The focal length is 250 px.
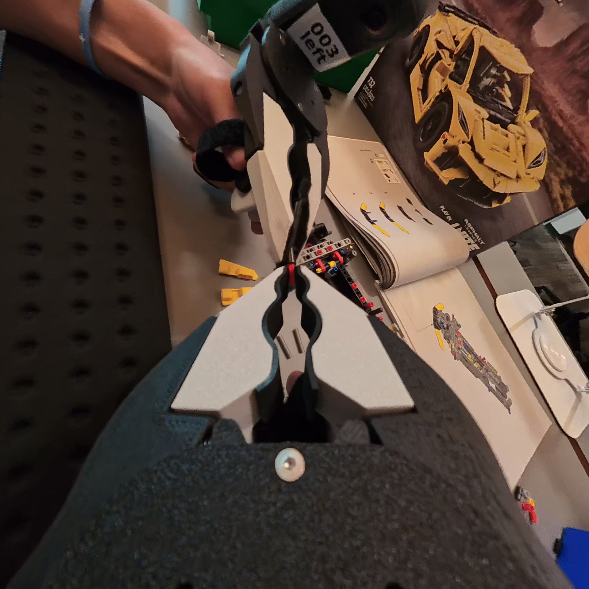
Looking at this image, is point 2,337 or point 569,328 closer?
point 2,337

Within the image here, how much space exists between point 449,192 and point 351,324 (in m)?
0.436

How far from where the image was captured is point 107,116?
21.9cm

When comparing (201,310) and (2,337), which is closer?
(2,337)

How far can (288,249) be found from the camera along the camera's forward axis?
0.154m

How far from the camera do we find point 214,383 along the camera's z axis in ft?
0.230

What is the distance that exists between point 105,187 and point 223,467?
0.758 ft

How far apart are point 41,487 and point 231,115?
0.240m

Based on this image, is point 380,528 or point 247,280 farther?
point 247,280

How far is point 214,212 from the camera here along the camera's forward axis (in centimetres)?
25.5

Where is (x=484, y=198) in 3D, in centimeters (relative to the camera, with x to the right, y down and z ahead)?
(29.0, -14.6, 37.7)

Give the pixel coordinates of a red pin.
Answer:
(291,274)

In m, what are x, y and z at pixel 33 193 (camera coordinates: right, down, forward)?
(-0.181, -0.070, 0.172)

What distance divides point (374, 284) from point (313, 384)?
263 mm

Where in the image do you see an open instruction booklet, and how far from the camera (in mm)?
[398, 223], 347 mm

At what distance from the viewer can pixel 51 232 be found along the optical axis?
0.549 feet

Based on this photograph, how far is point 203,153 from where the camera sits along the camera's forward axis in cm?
16.6

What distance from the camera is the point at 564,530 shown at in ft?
0.938

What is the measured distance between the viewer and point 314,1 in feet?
0.492
